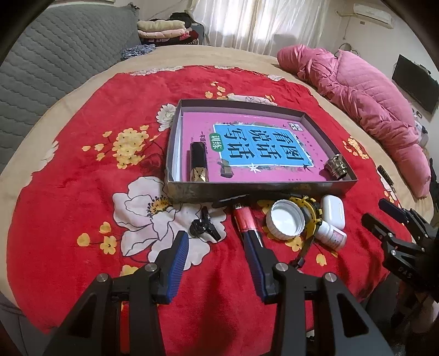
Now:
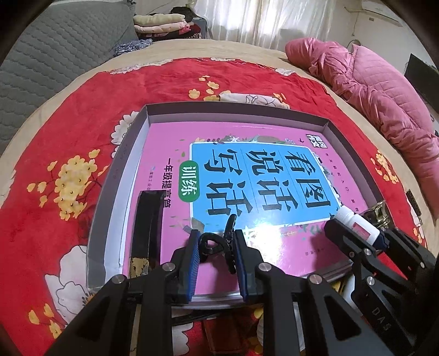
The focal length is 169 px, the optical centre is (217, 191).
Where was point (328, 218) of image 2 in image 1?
[302, 166]
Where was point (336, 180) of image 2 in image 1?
[308, 148]
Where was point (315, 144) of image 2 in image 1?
[294, 128]
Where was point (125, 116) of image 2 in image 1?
[163, 106]
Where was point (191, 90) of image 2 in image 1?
[207, 92]
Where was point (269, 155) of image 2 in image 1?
[262, 132]
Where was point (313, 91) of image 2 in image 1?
[298, 93]
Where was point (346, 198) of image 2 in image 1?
[315, 158]
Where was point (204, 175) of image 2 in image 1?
[224, 139]
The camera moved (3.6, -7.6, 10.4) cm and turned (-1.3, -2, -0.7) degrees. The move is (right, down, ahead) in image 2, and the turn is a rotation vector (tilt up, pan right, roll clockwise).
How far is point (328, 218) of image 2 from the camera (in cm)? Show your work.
In image 1: (302, 166)
Lens distortion: too large to triangulate
Estimated depth ~ 14.8 cm
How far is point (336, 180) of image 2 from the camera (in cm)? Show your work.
In image 1: (308, 148)
Lens distortion: too large to triangulate
Estimated depth ~ 18.4 cm
